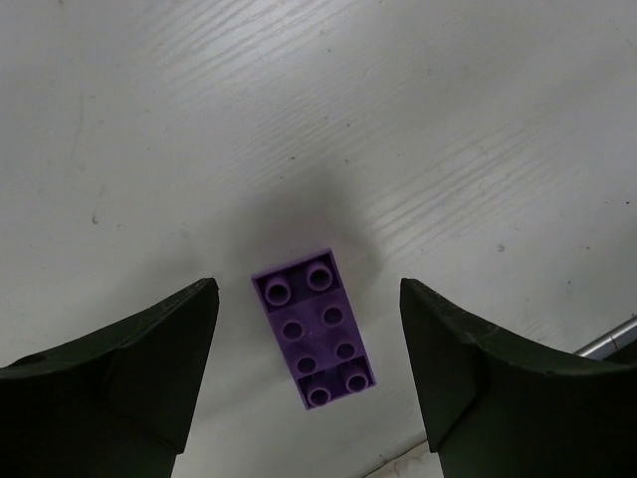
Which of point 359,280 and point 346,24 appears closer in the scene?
point 346,24

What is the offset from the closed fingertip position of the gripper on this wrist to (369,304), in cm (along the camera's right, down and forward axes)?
(2.7, 1.0, 2.2)

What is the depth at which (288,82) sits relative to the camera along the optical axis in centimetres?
14.2

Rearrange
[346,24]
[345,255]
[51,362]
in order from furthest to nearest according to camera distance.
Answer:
[345,255] > [346,24] > [51,362]

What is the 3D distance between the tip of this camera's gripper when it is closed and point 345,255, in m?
0.02

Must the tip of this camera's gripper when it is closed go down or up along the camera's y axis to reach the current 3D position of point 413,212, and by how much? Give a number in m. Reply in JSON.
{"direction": "up", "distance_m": 0.029}

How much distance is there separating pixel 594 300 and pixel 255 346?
0.533ft

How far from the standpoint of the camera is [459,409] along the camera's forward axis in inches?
3.44

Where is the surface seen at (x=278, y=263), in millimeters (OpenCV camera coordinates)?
(-18, 8, 161)

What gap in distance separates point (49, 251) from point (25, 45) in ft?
0.24

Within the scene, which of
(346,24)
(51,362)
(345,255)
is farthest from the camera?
(345,255)

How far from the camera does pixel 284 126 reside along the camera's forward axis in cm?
14.6

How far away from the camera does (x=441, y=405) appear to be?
10.0 centimetres

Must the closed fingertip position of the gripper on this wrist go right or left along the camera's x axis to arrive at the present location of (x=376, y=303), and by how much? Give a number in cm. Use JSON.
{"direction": "right", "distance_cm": 3.0}

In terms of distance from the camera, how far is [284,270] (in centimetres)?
14.4

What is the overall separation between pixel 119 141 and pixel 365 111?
91 mm

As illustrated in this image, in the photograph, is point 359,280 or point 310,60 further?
point 359,280

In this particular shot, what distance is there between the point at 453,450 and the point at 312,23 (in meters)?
0.14

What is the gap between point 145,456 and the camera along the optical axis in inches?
3.62

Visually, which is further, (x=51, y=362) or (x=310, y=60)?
(x=310, y=60)

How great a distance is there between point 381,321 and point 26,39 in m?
0.17

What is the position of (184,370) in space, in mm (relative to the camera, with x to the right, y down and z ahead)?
(-41, 38, 118)

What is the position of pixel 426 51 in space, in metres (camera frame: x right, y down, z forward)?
(0.039, -0.072, 0.145)

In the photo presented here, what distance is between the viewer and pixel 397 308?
0.569 feet

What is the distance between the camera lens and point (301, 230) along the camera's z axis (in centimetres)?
15.8

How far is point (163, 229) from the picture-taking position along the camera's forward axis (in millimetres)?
151

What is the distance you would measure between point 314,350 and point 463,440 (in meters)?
0.07
